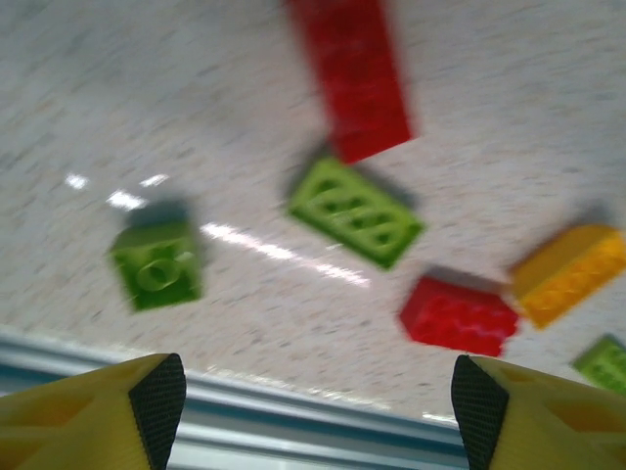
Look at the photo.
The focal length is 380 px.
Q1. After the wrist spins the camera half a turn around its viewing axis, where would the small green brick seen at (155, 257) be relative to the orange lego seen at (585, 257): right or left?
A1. right

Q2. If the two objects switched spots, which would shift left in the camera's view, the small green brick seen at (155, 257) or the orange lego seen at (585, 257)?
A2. the orange lego

